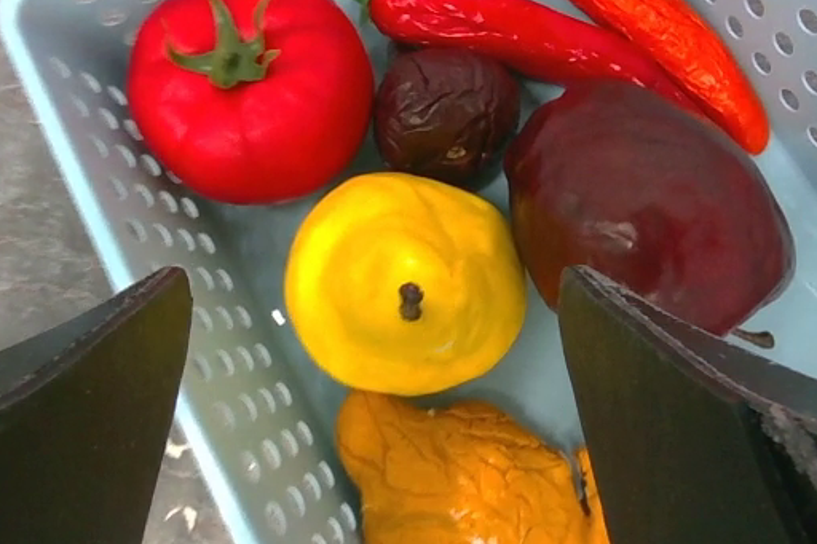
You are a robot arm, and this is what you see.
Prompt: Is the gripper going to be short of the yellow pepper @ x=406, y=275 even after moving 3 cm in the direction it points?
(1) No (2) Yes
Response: 1

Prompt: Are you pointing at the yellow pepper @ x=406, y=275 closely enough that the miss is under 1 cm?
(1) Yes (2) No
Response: 2

